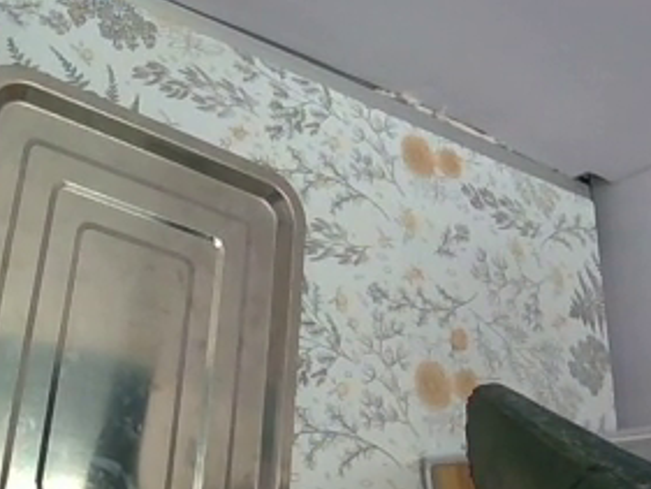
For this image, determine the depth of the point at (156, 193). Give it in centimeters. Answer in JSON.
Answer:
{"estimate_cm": 61.5}
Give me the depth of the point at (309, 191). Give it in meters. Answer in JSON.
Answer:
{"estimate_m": 0.714}
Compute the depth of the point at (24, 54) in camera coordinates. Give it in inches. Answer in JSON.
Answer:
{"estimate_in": 22.9}
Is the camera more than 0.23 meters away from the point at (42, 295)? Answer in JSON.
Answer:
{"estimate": true}
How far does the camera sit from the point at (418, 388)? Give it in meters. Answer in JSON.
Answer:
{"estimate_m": 0.727}
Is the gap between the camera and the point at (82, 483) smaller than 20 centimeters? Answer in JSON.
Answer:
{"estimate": false}
